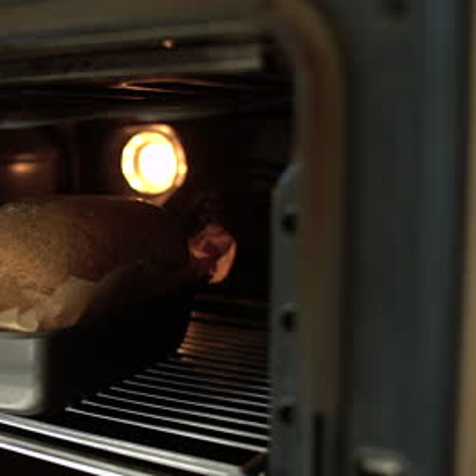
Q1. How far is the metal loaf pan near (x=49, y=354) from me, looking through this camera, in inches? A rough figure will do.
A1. 35in

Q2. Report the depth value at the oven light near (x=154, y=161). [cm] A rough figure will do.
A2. 121cm

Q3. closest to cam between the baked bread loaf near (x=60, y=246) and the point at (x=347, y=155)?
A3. the point at (x=347, y=155)

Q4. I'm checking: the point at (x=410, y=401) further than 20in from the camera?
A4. yes

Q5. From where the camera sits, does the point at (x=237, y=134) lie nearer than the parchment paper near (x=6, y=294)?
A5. no

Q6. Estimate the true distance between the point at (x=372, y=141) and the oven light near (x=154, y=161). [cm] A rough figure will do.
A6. 54cm

